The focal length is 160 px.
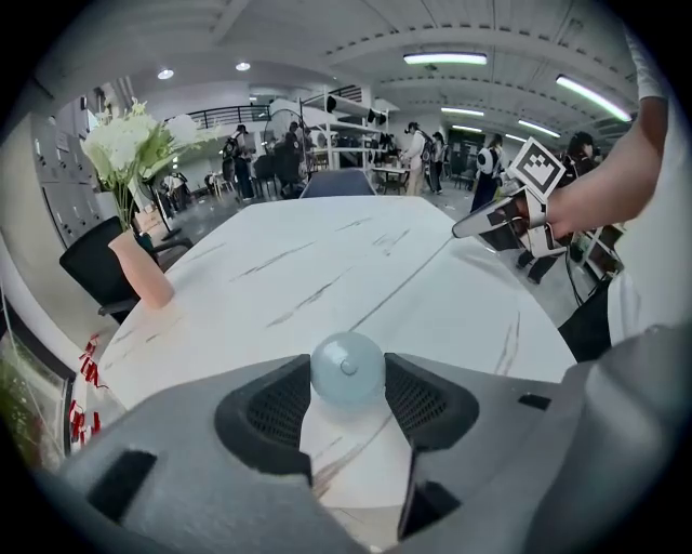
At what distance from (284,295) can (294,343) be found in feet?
0.23

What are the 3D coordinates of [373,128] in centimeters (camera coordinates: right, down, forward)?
(59.2, -310.1, 273.9)

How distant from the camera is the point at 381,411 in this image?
0.10 m

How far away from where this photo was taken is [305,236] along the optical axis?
33.6 centimetres

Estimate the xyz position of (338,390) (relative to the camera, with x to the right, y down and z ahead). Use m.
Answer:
(-0.004, 0.070, 0.087)

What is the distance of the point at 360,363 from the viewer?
3.75 inches

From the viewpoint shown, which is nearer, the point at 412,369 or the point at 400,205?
the point at 412,369

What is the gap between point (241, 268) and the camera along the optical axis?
0.26m

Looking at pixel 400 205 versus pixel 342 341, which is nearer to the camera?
pixel 342 341

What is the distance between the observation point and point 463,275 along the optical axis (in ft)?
0.71

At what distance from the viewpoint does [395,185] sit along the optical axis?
10.863ft

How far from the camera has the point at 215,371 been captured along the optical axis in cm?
12.3

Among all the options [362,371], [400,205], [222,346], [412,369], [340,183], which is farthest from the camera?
[340,183]

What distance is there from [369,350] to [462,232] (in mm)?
245

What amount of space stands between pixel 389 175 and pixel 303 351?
13.267 ft

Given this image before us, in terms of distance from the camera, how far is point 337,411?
10.4 centimetres

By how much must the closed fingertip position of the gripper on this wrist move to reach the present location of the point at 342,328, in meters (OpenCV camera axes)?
(-0.011, 0.002, 0.054)

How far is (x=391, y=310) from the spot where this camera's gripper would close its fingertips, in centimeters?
8.3

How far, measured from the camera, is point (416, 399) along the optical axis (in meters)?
0.06

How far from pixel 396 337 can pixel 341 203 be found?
0.47 metres

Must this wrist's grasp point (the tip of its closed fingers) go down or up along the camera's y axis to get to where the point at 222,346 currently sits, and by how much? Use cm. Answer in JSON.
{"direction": "down", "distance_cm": 2.5}

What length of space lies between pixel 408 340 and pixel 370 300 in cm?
6.4

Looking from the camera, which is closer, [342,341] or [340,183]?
[342,341]

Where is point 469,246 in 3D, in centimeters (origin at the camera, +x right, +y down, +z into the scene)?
(25.1, -5.8, 28.1)

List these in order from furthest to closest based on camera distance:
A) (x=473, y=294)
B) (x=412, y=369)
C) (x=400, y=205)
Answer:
(x=400, y=205) → (x=473, y=294) → (x=412, y=369)

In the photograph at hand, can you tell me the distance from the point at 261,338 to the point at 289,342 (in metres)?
0.03

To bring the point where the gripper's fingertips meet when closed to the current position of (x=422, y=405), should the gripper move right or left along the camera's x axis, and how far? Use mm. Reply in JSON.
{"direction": "right", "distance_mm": 28}
